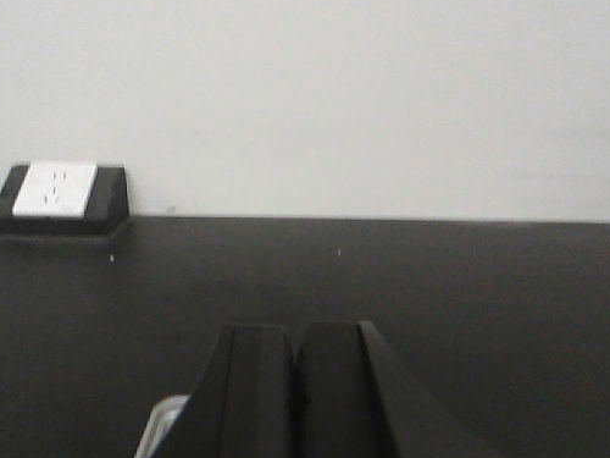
Let me know the depth of the spot at pixel (511, 7). (Unit: centimetres) No need to be exact. Digits only. 73
From where this photo was taken, how far away is the spot at pixel (454, 20) in centimetres? No need to be exact. Digits only. 74
Distance between the spot at pixel (192, 242) and the spot at pixel (179, 204) please
(Unit: centimetres) No need to be exact. Digits only. 11
Which is at less depth: the spot at pixel (281, 382) or the spot at pixel (192, 242)? spot at pixel (281, 382)
What's the 3D distance the spot at pixel (454, 20) to the spot at pixel (511, 7) in centimetres? No need to be exact. Digits only. 7
Camera-to-spot at pixel (179, 204) range in centimetres? No need to be exact. Digits only. 82
Taking depth into account, what's the distance between the spot at pixel (281, 382) and the spot at pixel (287, 164) in centimetres? No need to be exact. Digits only. 71
